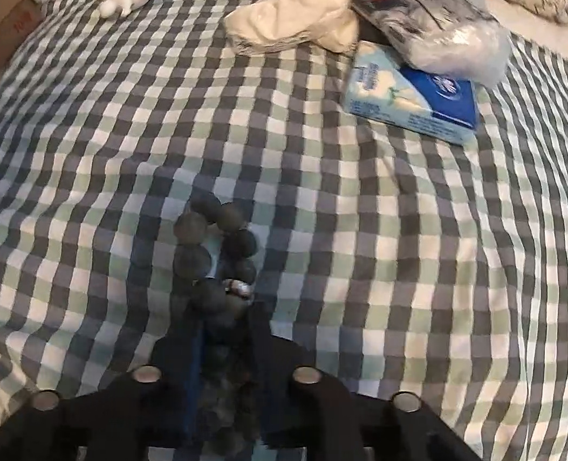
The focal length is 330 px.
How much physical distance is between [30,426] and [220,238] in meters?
0.091

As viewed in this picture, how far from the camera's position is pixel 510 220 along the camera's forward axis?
14.4 centimetres

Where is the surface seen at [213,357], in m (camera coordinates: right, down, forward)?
(-0.022, 0.042, 0.102)

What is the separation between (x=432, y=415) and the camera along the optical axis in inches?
2.61

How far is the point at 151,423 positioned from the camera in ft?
0.203

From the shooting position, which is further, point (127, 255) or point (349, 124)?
point (349, 124)

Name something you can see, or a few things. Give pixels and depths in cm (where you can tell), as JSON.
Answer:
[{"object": "checked cloth", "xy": [388, 241], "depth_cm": 13.9}, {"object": "dark bead bracelet", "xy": [218, 252]}]

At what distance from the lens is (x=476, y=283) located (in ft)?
0.411

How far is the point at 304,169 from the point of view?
0.155m

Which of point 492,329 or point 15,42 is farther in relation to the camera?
point 15,42

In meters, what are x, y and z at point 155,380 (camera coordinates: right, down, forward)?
(-0.030, 0.037, 0.071)

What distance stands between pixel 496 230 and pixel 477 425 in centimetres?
8.9

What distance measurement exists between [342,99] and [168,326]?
0.143 meters

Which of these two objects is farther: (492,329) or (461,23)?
(461,23)

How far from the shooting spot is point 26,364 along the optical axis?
10.1 cm

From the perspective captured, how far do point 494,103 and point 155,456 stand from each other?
263 millimetres

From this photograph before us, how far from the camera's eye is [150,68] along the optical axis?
18.0 cm

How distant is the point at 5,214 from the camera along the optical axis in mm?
130
